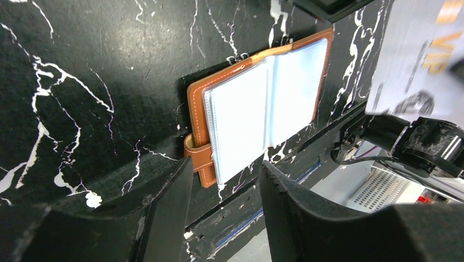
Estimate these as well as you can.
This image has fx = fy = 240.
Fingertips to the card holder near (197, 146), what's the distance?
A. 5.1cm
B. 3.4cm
B. 3.4cm
